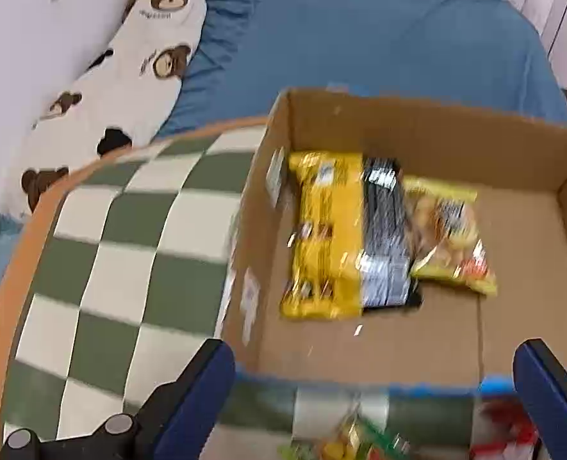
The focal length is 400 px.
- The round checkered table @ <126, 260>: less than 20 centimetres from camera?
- No
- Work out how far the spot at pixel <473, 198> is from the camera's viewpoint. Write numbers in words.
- Thirty-four centimetres
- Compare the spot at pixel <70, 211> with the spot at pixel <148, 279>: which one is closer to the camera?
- The spot at pixel <148, 279>
